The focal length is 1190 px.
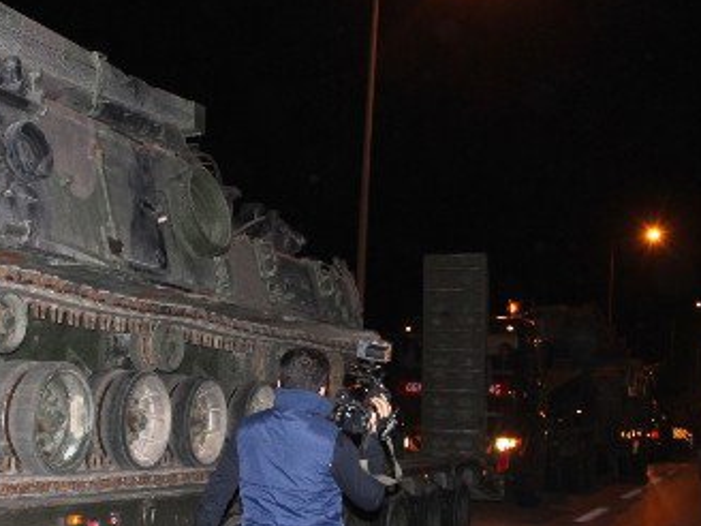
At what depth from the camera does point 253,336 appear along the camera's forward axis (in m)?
11.0

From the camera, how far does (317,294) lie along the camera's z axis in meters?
13.3

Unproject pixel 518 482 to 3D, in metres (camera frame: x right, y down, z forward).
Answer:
(2.80, 3.68, 20.14)

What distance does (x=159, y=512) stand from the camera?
25.9 ft

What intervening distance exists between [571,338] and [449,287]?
1180 centimetres

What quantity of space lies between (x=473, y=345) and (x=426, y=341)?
667 mm

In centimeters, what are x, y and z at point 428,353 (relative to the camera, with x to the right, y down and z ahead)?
(102, 120, 1584)

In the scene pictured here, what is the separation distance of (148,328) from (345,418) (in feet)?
14.7

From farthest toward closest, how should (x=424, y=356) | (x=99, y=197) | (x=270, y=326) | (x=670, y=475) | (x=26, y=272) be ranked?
(x=670, y=475), (x=424, y=356), (x=270, y=326), (x=99, y=197), (x=26, y=272)

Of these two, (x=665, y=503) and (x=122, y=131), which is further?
(x=665, y=503)

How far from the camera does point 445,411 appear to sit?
15429mm

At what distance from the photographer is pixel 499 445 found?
1699cm

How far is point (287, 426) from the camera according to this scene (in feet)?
17.1

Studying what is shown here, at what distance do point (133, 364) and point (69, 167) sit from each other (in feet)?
5.76

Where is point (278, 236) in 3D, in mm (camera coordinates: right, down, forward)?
(-762, -282, 12622)

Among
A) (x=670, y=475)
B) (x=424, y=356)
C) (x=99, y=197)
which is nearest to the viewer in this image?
(x=99, y=197)

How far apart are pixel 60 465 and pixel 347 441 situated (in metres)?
3.69

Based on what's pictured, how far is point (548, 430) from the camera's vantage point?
847 inches

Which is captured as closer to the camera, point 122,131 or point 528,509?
point 122,131

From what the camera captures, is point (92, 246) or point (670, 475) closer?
point (92, 246)

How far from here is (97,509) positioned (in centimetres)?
716

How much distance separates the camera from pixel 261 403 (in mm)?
11004

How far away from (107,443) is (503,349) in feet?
41.3
